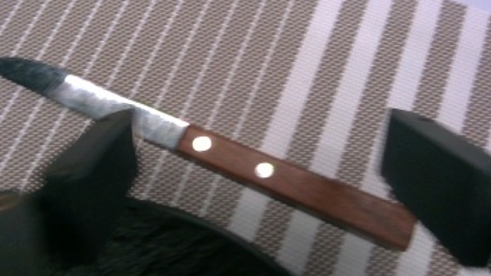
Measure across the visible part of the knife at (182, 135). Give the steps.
Actual size ≈ 19.4 cm
Edges: (1, 58), (411, 233)
Size in the image = √((411 − 1)² + (233 − 58)²) = 446 px
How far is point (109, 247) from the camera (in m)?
0.107
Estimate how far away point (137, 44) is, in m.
0.147
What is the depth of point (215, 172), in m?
0.131
